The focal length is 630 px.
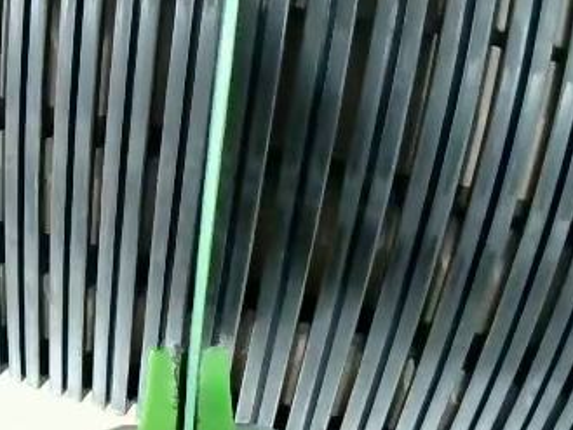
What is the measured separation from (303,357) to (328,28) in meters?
0.09

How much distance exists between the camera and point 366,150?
0.500 feet

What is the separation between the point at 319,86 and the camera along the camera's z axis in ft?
0.49

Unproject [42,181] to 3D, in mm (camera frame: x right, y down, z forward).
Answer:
(-69, -10, 170)

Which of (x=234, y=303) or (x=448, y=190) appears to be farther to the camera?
(x=234, y=303)

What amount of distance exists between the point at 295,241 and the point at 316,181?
0.02 m

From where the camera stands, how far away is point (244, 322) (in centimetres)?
17.9

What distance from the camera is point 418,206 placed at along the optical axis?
15.4cm

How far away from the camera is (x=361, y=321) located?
172mm

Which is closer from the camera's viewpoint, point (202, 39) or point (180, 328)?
point (202, 39)

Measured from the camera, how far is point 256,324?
0.17 metres

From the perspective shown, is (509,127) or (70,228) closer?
(509,127)

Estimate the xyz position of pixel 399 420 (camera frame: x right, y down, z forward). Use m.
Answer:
(0.034, 0.059, 0.176)

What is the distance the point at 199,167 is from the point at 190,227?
0.054ft

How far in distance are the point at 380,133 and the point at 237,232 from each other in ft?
0.15

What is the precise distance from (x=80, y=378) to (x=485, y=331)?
0.407 ft

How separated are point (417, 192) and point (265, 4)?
0.06 m

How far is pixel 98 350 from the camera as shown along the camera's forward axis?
0.602 ft

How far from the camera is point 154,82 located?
0.509 ft

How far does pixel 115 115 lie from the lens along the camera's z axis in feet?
0.52

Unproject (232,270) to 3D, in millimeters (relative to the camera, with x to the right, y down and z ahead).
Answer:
(-15, 15, 171)
